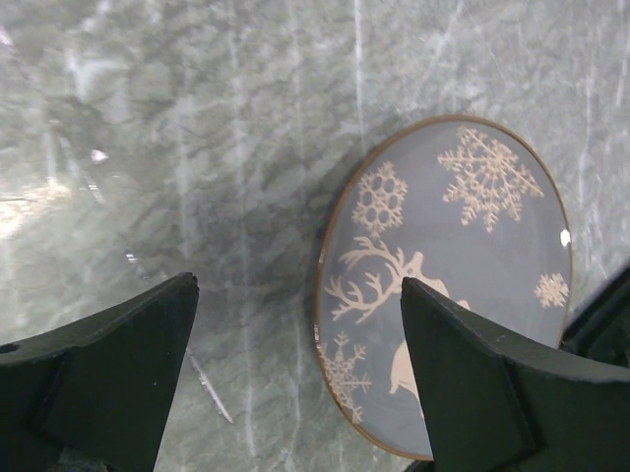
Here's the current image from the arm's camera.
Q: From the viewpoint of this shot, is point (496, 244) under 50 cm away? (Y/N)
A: Y.
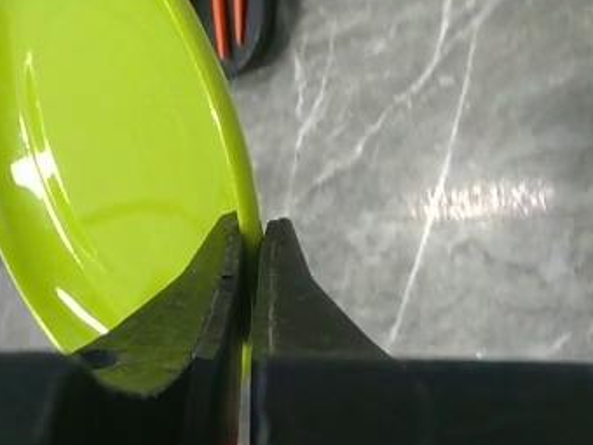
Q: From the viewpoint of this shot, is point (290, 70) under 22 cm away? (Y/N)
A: N.
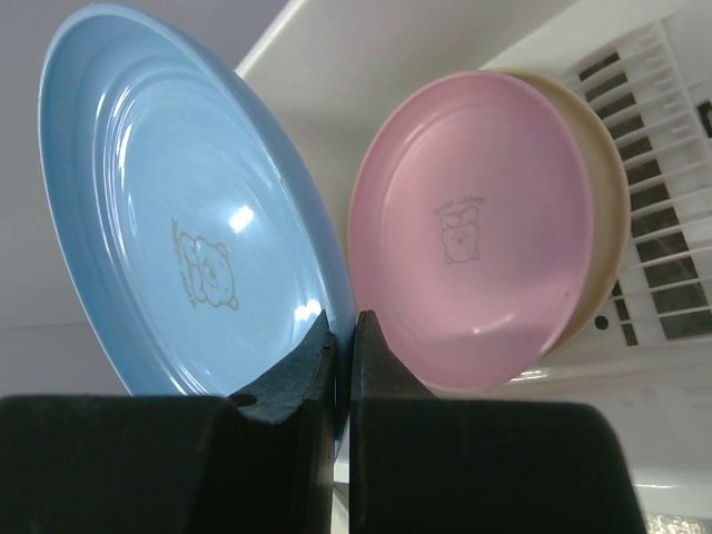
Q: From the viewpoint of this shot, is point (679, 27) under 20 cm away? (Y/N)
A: N.
